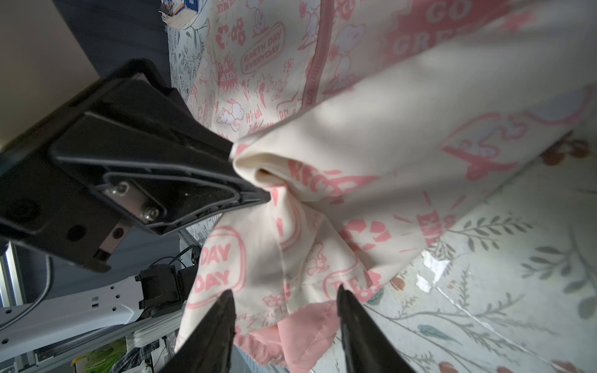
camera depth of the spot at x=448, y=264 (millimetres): 124
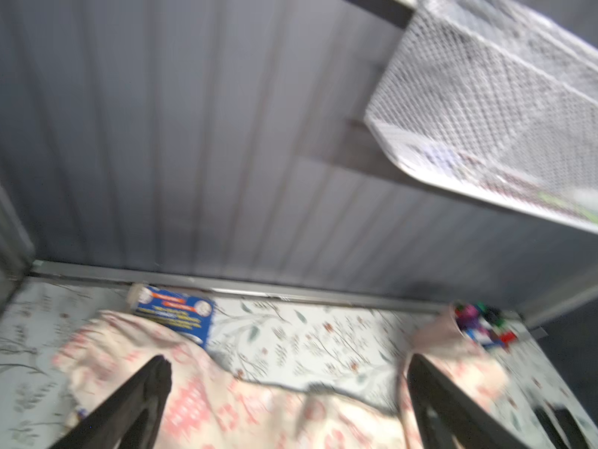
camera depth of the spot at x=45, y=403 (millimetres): 285
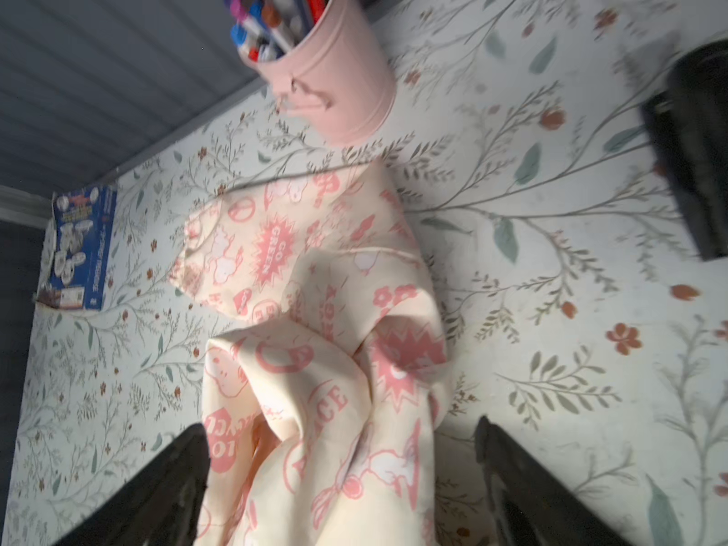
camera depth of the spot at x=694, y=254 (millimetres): 196
